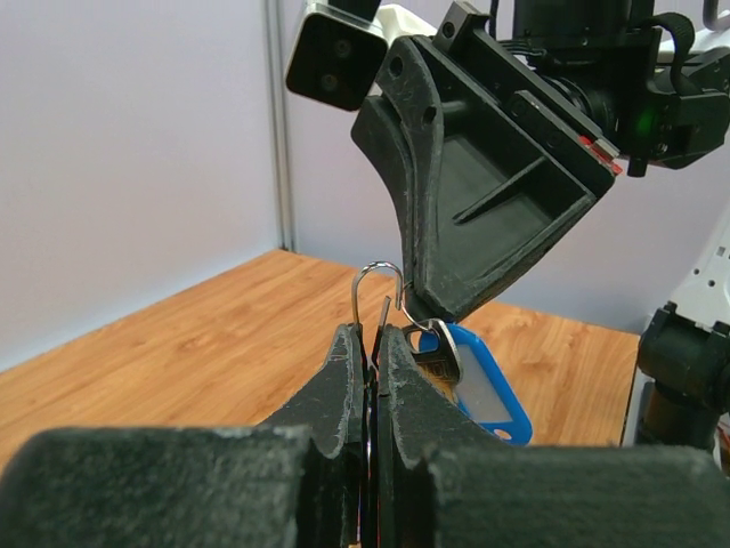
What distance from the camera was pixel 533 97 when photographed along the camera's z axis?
18.5 centimetres

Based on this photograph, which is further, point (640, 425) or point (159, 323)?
point (159, 323)

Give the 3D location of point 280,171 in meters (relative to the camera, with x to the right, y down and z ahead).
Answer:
(-0.178, -0.215, 1.043)

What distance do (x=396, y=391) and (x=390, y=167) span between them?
5.00 inches

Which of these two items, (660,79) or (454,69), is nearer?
(454,69)

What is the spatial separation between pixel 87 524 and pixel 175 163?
0.88 metres

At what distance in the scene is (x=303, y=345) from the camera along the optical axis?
0.70m

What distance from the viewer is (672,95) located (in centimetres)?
25.3

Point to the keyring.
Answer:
(376, 275)

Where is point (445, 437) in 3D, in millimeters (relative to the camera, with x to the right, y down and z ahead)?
(12, 25, 74)

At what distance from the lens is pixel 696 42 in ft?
1.00

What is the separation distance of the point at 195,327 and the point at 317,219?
39.7 centimetres

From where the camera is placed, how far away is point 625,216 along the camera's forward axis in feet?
2.42

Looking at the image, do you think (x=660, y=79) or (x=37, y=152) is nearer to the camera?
(x=660, y=79)

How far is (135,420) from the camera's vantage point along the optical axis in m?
0.55

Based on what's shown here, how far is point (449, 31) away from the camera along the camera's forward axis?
0.20 meters

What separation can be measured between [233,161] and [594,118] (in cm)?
80.1

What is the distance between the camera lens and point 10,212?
640mm

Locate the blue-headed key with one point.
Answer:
(480,383)
